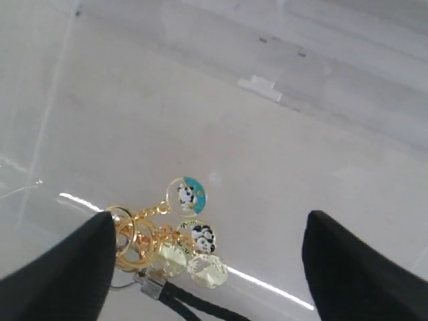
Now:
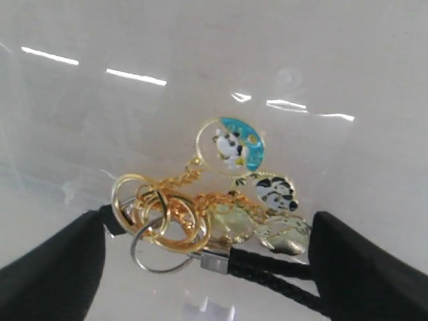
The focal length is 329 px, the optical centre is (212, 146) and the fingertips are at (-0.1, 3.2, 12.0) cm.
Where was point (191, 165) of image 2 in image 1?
[159, 205]
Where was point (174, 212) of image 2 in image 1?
[138, 239]
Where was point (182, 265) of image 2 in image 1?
[127, 286]
